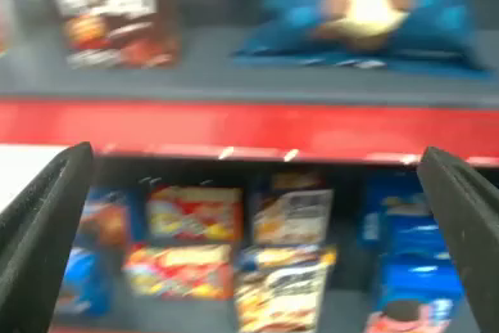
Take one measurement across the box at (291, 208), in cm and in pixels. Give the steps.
Real size ≈ 11.0 cm
Edge pixels: (253, 208), (330, 208)
Apparent size = 330 − 253 = 77 px
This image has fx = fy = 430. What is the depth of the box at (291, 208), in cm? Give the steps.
Depth = focal length × real size / apparent size = 430 × 11.0 / 77 = 61.4 cm
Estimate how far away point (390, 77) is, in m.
0.344
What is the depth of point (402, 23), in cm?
31.9
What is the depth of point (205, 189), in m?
0.605
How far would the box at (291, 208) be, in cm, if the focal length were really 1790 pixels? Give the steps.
Depth = focal length × real size / apparent size = 1790 × 11.0 / 77 = 255.7 cm
